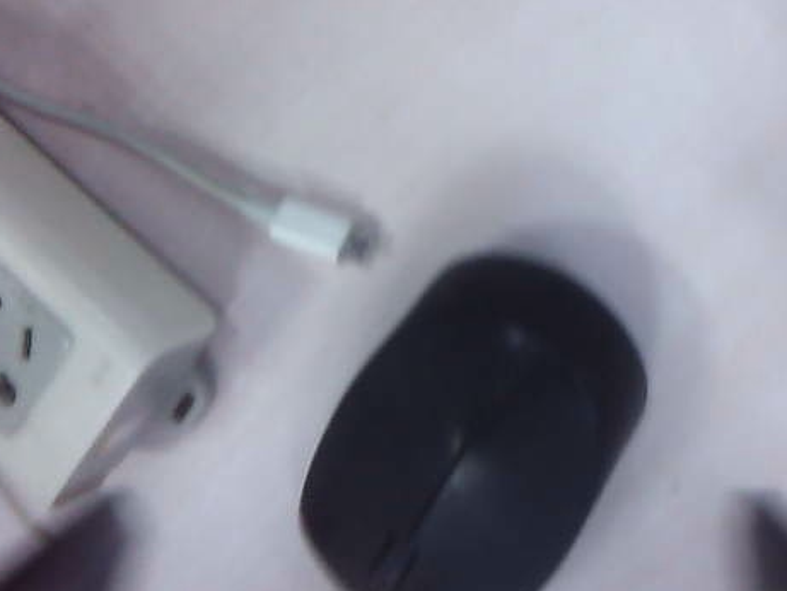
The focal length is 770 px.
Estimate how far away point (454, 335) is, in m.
0.168
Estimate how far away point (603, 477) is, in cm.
16.7
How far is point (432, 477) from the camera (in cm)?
16.6
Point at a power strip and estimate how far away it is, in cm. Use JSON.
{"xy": [29, 361], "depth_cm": 19.1}
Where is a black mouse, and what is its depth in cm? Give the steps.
Pixel: (477, 436)
Opposite edges: (355, 379), (592, 508)
Apparent size = √((592 - 355)² + (508 - 379)²) = 270 px
Real size ≈ 5.9 cm
Depth = focal length · real size / apparent size = 770 · 5.9 / 270 = 16.8 cm
